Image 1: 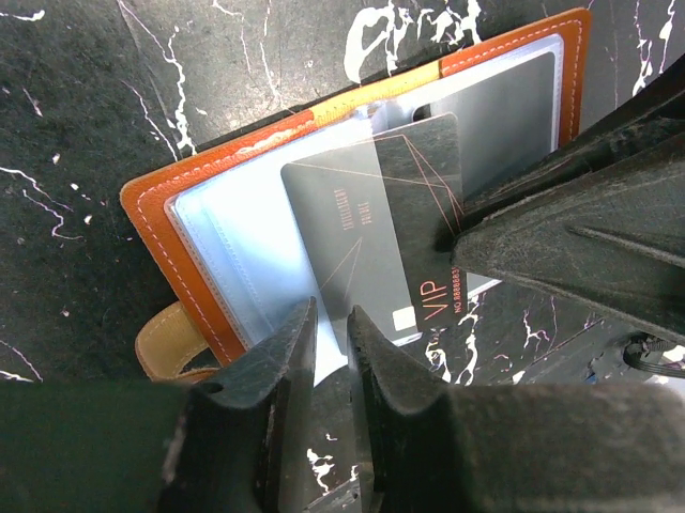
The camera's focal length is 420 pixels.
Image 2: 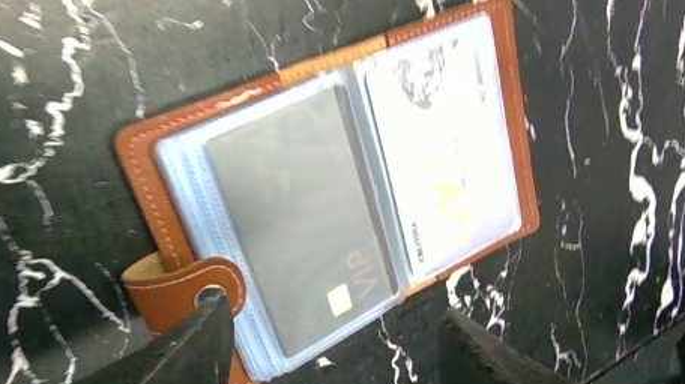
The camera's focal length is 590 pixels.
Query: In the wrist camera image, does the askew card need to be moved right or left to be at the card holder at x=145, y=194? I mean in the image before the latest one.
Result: left
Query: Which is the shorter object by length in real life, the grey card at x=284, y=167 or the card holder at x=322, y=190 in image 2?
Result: the grey card
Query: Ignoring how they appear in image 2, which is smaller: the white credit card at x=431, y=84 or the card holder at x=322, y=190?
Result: the white credit card
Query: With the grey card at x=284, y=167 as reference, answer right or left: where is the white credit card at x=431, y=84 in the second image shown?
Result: right
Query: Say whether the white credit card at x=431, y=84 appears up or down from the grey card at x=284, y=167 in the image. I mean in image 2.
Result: up
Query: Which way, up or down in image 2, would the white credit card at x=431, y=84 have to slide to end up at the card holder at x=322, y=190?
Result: down
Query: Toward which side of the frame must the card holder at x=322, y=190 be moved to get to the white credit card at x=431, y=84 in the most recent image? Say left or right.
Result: right
